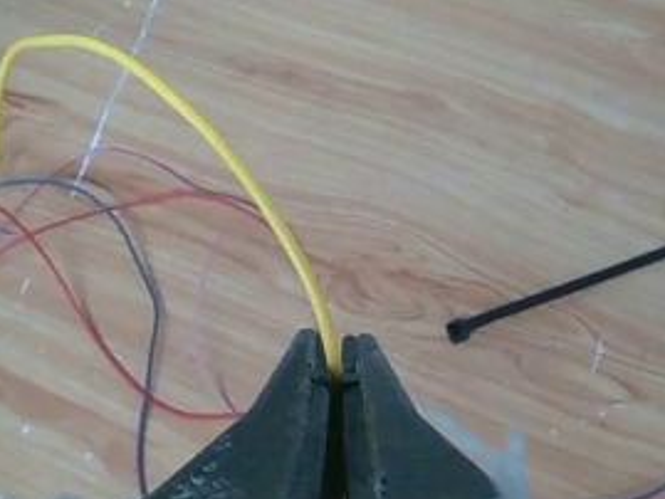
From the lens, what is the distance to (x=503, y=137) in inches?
16.11

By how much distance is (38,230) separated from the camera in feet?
1.353

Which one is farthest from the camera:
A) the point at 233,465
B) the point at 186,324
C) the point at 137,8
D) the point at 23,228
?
the point at 137,8

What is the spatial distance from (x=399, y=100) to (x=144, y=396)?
0.167m

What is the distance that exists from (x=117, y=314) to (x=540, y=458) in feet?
0.588

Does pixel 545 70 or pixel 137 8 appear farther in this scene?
pixel 137 8

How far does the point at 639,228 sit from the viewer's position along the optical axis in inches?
15.20

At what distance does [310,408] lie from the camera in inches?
4.31

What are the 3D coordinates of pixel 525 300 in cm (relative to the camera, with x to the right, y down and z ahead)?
(7.6, 2.0, 37.7)

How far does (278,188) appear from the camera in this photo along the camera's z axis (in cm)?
41.4

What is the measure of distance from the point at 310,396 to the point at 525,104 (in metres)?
0.322

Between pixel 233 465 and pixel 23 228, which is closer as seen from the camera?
pixel 233 465

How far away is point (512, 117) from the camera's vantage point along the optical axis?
0.412 meters

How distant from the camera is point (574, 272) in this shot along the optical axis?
38.2 cm

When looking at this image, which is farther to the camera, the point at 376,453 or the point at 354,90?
the point at 354,90

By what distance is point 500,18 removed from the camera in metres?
0.433

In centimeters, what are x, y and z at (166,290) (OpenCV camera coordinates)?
(-6.9, 1.7, 40.2)

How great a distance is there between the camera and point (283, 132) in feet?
1.392

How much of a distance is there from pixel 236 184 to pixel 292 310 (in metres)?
0.064

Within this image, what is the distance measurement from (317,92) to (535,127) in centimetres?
9.7

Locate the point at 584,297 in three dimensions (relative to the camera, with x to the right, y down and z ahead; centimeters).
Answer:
(9.9, 1.9, 37.8)

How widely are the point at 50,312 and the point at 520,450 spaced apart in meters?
0.200

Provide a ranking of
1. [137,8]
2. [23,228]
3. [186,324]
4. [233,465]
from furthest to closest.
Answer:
[137,8] → [23,228] → [186,324] → [233,465]
